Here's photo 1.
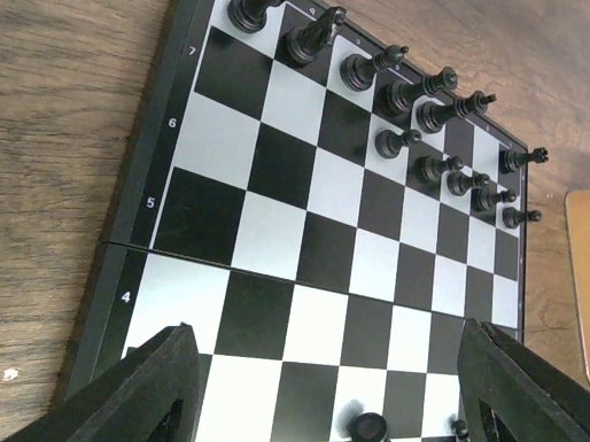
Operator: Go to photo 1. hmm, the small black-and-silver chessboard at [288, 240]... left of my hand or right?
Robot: left
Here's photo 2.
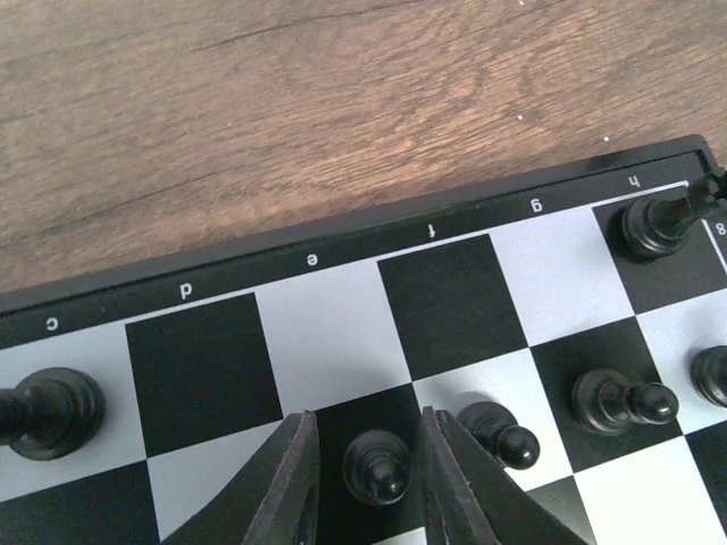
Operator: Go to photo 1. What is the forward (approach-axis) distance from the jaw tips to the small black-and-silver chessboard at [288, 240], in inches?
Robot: around 3.8 inches
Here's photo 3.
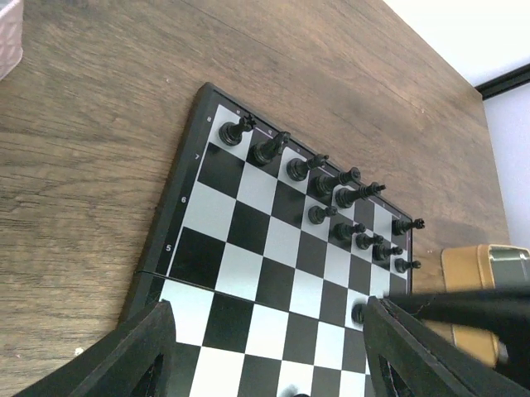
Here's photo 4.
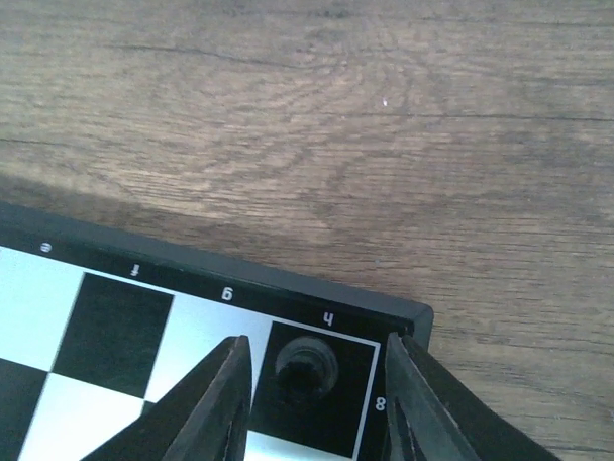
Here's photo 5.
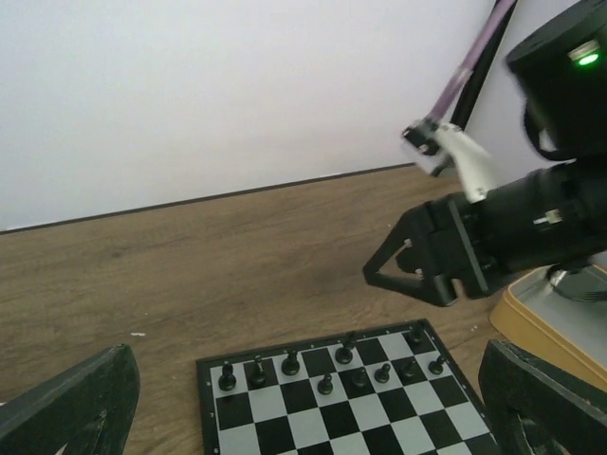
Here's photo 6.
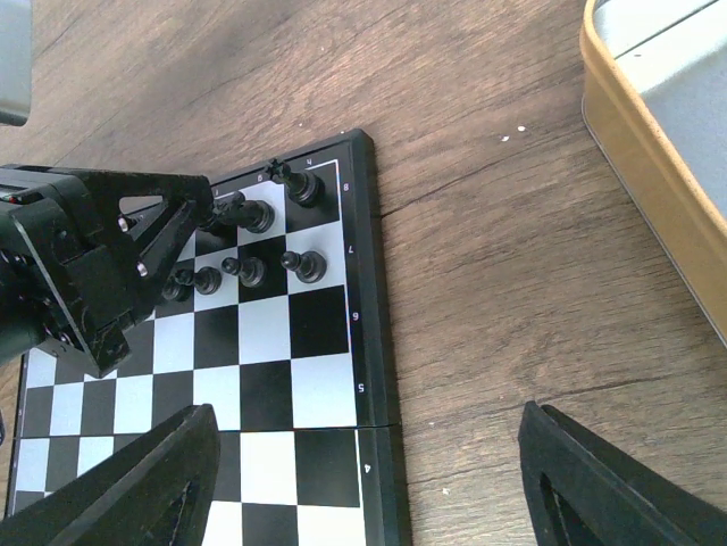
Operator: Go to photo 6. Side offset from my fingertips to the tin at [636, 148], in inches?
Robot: 3.4 inches right
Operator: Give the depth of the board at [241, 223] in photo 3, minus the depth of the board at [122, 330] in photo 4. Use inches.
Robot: 4.2 inches
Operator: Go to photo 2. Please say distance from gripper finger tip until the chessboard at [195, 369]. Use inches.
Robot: around 1.8 inches
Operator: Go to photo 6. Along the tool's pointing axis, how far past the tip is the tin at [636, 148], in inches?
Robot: around 3.0 inches
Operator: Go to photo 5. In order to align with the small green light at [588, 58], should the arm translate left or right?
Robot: right
